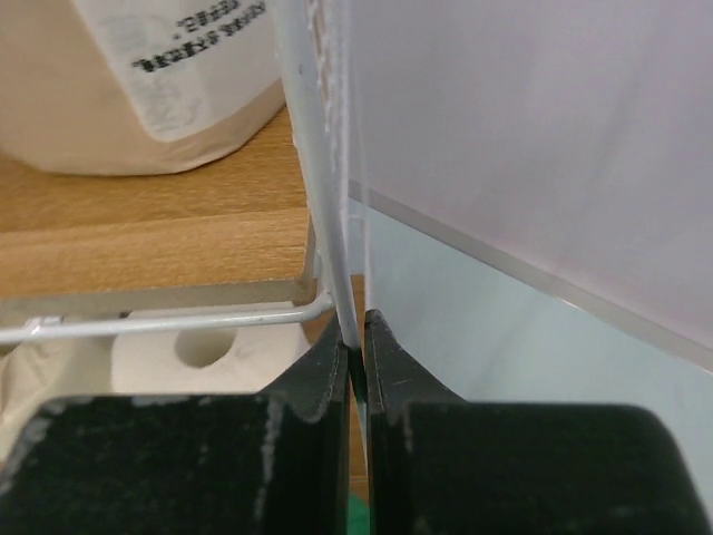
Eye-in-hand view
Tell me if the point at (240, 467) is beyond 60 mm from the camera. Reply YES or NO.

NO

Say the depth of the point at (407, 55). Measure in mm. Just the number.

335

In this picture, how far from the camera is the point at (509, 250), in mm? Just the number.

408

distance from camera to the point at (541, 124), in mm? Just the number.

304

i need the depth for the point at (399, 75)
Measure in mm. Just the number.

352

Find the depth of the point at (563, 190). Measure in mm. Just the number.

329

